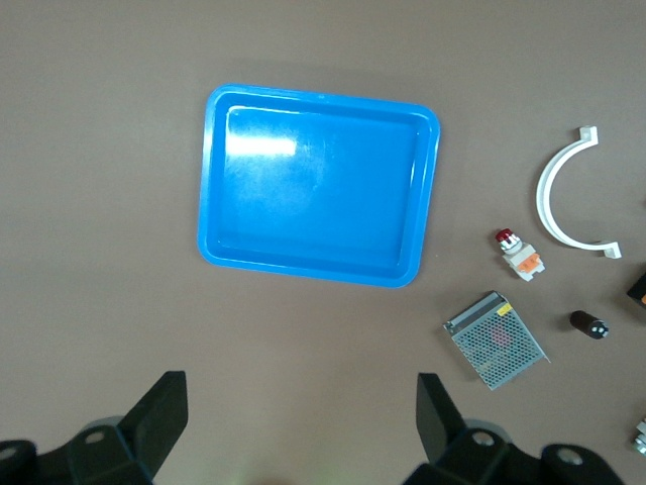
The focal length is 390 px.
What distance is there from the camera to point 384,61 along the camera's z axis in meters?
0.560

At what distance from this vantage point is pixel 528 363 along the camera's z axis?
23.14 inches

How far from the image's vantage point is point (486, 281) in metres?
0.607

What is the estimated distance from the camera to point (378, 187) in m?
0.588

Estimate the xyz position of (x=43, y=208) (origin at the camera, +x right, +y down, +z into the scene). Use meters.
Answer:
(-0.444, -0.060, 0.610)

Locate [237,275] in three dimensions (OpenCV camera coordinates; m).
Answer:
(-0.139, 0.045, 0.617)

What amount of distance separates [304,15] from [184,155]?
26.7 cm

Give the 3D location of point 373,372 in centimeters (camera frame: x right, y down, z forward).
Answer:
(7.8, 20.4, 63.7)

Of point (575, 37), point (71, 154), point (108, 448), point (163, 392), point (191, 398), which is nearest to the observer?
point (108, 448)

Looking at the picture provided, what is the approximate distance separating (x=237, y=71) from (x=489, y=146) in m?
0.384

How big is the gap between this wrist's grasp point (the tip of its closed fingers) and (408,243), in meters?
0.444

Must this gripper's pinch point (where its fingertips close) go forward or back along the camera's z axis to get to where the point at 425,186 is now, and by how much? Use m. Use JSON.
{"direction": "forward", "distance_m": 0.395}

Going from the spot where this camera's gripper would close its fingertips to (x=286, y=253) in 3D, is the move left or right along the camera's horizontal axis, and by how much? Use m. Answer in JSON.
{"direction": "left", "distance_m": 0.052}

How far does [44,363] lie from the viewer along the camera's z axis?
65.3 centimetres

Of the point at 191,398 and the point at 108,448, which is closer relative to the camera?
the point at 108,448

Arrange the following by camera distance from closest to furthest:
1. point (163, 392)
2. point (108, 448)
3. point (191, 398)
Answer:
point (108, 448)
point (163, 392)
point (191, 398)

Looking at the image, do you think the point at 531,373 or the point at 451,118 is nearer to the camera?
the point at 451,118

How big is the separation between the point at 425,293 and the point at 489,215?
6.00 inches

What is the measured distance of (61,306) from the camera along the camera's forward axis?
0.636m

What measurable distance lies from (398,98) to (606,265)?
1.340ft

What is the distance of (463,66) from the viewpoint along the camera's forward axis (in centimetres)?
55.7

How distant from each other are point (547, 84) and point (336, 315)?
46.1cm

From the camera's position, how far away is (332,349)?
0.633m

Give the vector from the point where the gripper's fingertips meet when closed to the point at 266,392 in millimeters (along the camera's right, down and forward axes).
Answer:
(-88, 180, 484)

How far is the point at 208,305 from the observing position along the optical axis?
0.627 m

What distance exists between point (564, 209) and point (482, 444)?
589 millimetres
